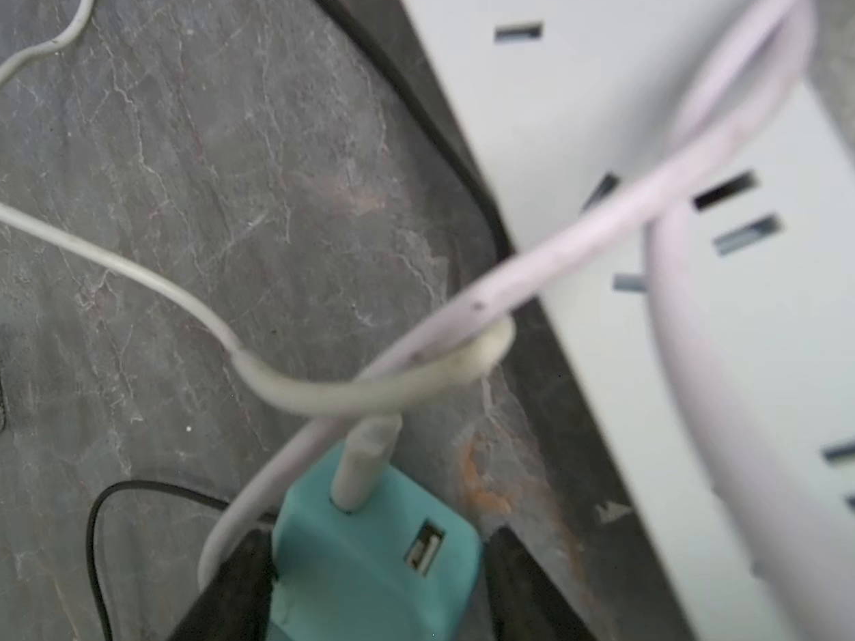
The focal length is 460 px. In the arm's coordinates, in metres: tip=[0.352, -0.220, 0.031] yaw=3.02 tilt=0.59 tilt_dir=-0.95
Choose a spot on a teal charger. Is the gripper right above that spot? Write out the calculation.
Teal charger: at (375, 568)
Where the gripper would land: (388, 519)
Offset right in the picture ≈ 0.000 m
Offset up in the picture ≈ -0.007 m
Picture right, in the arm's axes = (cos(yaw), sin(yaw)) = (cos(3.02), sin(3.02)) = (-0.993, 0.121)
Picture up, in the arm's axes = (-sin(yaw), cos(yaw)) = (-0.121, -0.993)
Move = offset right × picture right + offset up × picture up = 0.000 × (-0.993, 0.121) + (-0.007) × (-0.121, -0.993) = (0.001, 0.007) m
Goal = tip + move = (0.352, -0.220) + (0.001, 0.007) = (0.353, -0.213) m
Length of the move = √(0.001² + 0.007²) = 0.007 m
Lined up (within 0.02 m)? 0.007 < 0.02, so yes
